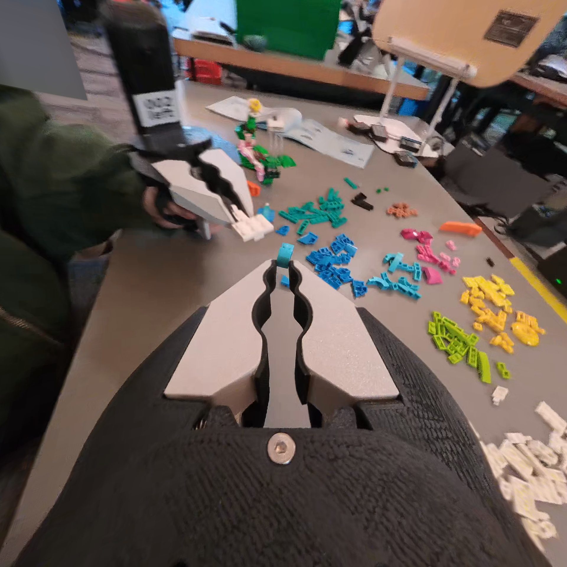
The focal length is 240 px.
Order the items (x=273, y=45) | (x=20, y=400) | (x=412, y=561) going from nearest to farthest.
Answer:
1. (x=412, y=561)
2. (x=20, y=400)
3. (x=273, y=45)

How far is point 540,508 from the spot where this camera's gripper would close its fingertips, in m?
0.289

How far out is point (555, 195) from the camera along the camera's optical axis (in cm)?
204.4

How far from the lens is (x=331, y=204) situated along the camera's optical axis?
0.394 meters

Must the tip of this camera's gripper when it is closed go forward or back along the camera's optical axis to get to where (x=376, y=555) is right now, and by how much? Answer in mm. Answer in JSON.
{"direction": "back", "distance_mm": 116}

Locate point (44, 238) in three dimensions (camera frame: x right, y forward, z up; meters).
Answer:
(-0.283, 0.282, 0.054)

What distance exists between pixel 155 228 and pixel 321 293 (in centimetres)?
27.9

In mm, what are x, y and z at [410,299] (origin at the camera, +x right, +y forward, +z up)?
(163, 304, -21)

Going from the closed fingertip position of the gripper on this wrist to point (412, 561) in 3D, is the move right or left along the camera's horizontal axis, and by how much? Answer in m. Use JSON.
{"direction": "right", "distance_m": 0.020}

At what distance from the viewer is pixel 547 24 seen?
0.401 m

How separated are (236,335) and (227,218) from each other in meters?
0.114

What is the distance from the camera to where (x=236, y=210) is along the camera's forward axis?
0.578ft

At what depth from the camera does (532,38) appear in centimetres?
41.4

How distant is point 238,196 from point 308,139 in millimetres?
435

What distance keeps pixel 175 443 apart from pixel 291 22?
3.098 feet

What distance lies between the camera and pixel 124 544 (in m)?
0.039

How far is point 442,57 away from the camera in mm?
486

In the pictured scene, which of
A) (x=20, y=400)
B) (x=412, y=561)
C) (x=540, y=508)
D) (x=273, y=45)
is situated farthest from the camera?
(x=273, y=45)

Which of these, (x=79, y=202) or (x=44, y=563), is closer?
(x=44, y=563)

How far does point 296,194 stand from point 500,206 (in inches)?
17.32

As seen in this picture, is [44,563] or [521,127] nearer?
[44,563]

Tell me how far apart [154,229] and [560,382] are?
1.671 feet

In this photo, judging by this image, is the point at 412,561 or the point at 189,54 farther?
the point at 189,54

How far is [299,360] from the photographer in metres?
0.075

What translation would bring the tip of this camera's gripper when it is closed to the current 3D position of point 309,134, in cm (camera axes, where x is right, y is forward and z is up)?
(5.9, 38.9, 32.6)

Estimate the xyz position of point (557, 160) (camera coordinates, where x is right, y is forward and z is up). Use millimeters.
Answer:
(1959, 1698, 876)

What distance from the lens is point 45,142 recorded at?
249 mm
